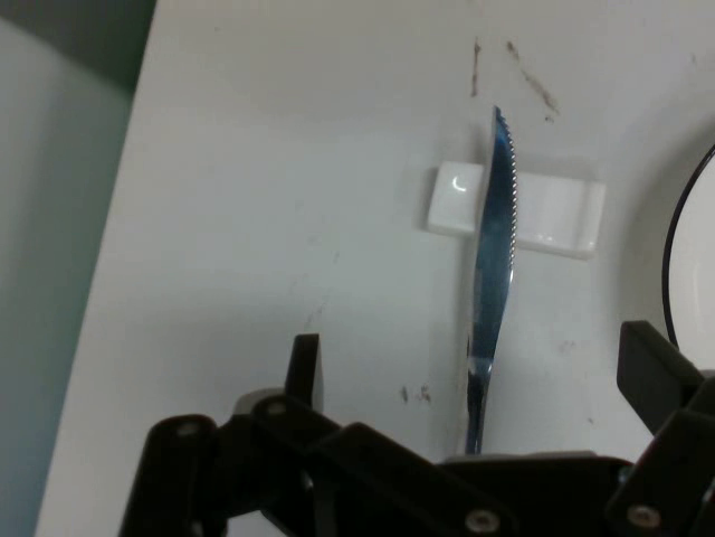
Query: Okay, point (225, 413) versus point (54, 359): which one's closer to the camera?
Result: point (225, 413)
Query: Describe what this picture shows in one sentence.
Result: An open black gripper is above a white surface where a shiny serrated knife lies across a small white glossy block, with part of a round white dish with a dark rim at the right edge.
Query: Is the knife at (492, 280) less than 0.6 m from the camera? Write 1 for yes and 0 for no.
Result: 1
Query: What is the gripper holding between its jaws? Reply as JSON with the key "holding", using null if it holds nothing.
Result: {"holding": null}
Query: Measure the knife at (492, 280) to point (225, 413), straight line. In m, please.
Result: 0.142
Query: Depth estimate for point (540, 310), please. In m, please.
Result: 0.299
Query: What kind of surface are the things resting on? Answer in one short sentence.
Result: They are on a flat white surface with a few dark scuffs and marks.
